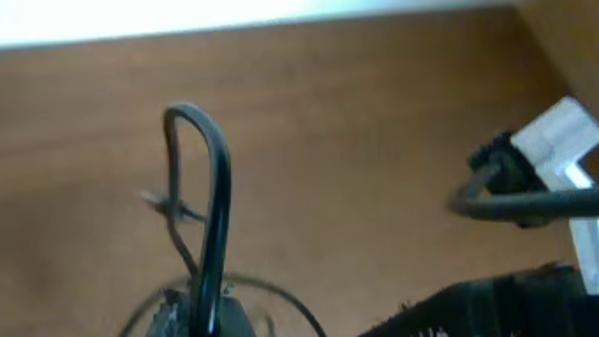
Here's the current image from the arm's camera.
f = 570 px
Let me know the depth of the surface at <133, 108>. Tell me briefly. Roughly 0.54 m.
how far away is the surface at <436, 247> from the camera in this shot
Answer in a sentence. Its depth is about 0.64 m.
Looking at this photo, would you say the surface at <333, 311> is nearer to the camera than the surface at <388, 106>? yes
